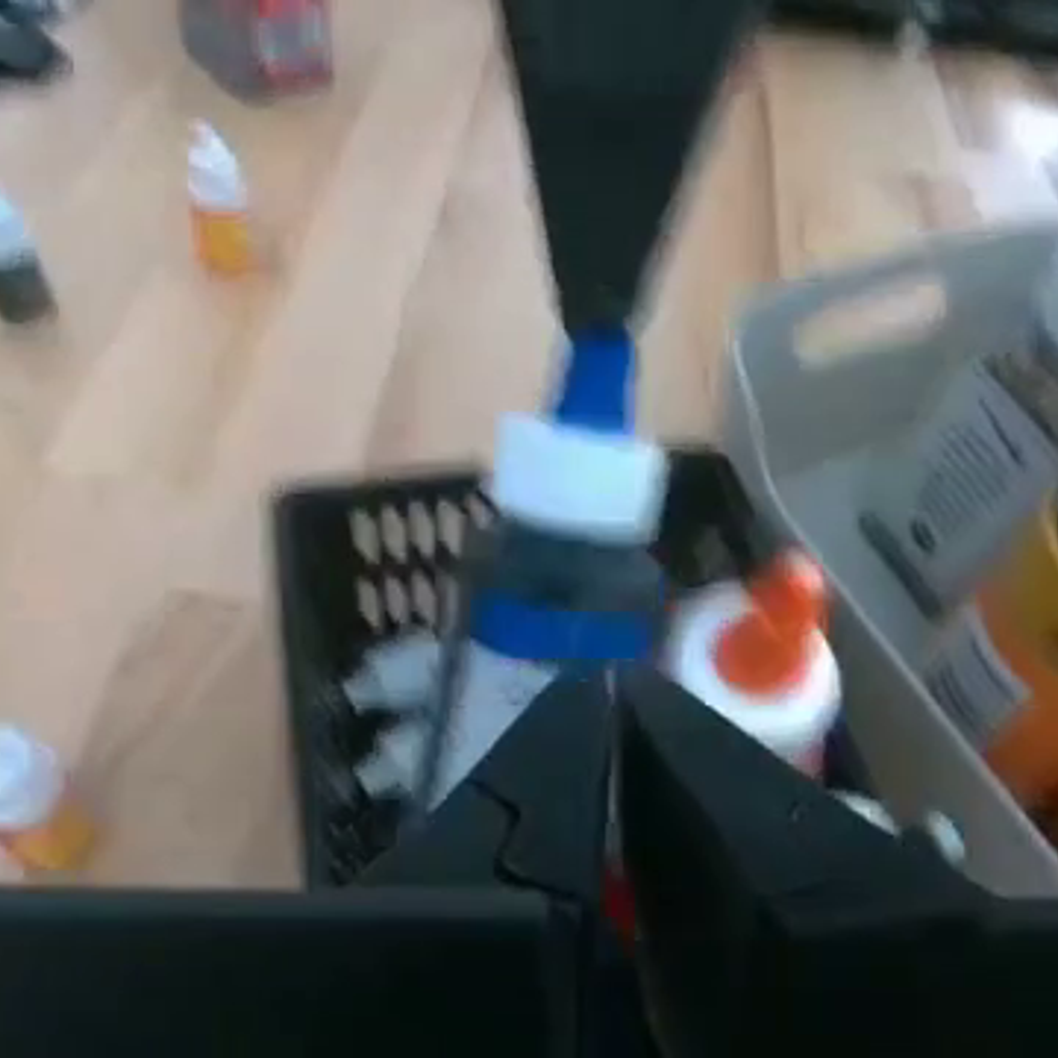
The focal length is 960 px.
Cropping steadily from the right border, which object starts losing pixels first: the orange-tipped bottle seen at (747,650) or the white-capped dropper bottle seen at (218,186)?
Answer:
The orange-tipped bottle.
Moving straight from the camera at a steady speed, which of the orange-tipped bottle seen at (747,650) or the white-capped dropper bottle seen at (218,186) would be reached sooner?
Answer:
The orange-tipped bottle.
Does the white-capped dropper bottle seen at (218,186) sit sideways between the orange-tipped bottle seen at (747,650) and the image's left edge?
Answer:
Yes.
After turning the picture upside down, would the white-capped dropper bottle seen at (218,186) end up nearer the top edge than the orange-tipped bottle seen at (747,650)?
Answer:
No.
